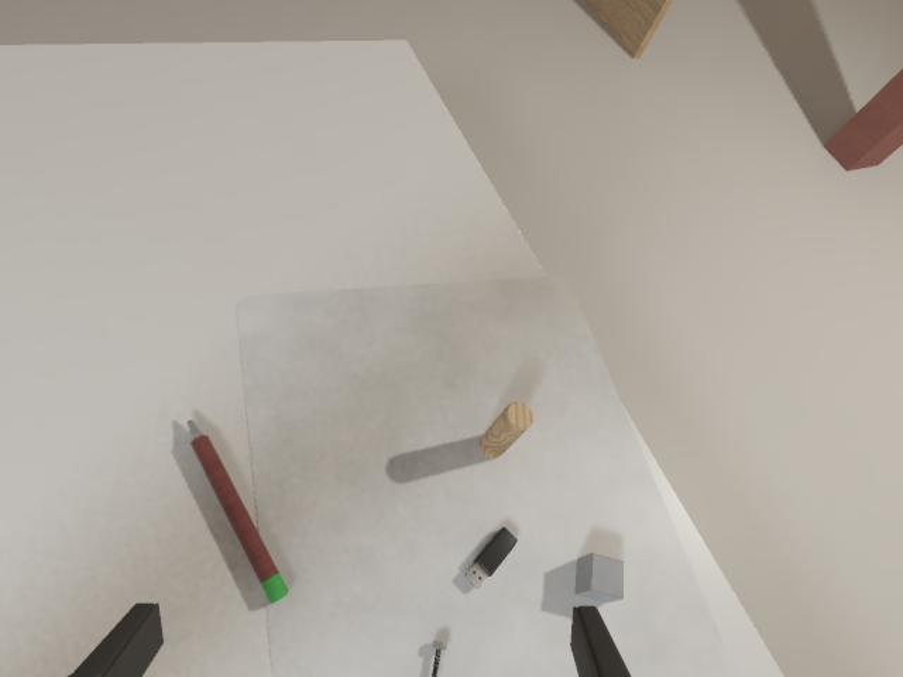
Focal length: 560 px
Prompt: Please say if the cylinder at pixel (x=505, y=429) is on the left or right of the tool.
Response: Hmm, right.

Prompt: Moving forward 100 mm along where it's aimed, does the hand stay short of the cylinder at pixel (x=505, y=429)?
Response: yes

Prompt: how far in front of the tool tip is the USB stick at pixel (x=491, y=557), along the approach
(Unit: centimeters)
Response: Close to 23.0 cm.

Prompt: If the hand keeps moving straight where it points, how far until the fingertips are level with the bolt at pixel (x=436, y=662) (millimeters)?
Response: 181 mm along the approach axis.

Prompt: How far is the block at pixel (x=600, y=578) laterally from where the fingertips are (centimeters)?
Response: Maybe 12.3 cm right.

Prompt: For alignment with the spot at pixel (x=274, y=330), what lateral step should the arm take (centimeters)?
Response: Probably 11.8 cm left.

